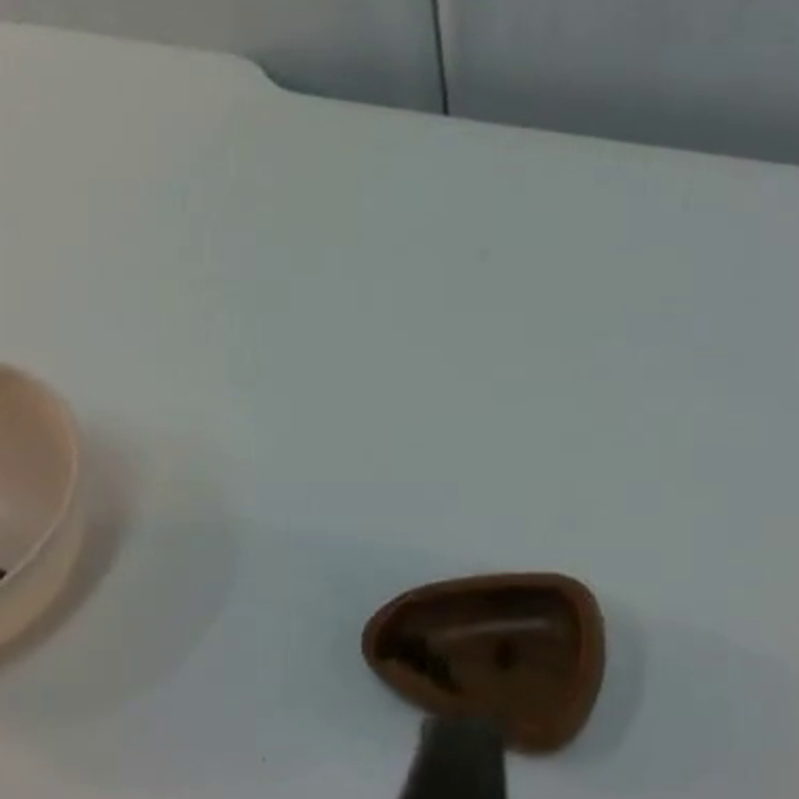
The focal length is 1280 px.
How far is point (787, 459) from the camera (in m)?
0.564
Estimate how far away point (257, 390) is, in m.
0.624
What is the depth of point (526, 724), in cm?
47.2
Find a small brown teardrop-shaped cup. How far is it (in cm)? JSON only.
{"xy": [505, 646], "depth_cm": 50.6}
